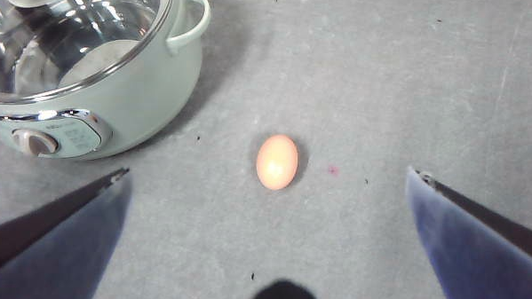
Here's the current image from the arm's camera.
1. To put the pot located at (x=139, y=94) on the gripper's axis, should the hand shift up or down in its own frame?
down
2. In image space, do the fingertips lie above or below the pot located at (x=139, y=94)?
below
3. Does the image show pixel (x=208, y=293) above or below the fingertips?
below
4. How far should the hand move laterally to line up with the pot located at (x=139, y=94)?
13.5 centimetres to the left
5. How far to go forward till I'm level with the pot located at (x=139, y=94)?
25.1 centimetres
